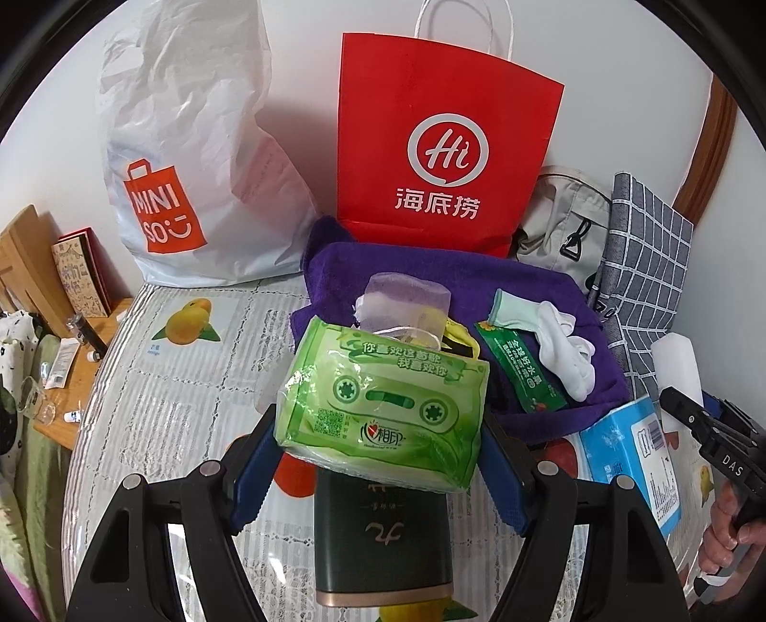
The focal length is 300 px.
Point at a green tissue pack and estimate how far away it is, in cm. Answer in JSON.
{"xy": [371, 406], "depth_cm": 9.9}
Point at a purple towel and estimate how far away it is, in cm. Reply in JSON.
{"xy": [339, 266], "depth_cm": 30.7}
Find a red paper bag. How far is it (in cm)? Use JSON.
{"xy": [445, 130], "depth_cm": 23.6}
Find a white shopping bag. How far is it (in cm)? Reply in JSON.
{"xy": [211, 204], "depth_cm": 20.2}
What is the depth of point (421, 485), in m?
0.09
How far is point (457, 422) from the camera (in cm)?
9.8
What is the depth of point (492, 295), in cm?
34.2
